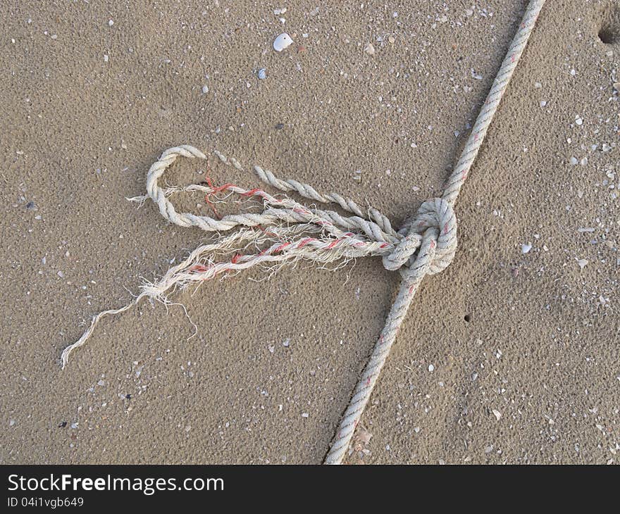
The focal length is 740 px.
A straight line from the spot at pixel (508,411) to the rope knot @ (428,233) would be 15.8 centimeters long.
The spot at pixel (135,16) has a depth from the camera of 64.9 centimeters.
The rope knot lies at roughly 59.1 centimeters from the camera.
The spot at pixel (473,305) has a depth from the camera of 61.2 centimeters.
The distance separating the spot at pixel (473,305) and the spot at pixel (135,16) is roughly 38.5 centimeters.
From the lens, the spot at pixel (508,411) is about 59.5 centimeters away.
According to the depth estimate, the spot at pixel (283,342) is 60.4 centimeters from the camera.
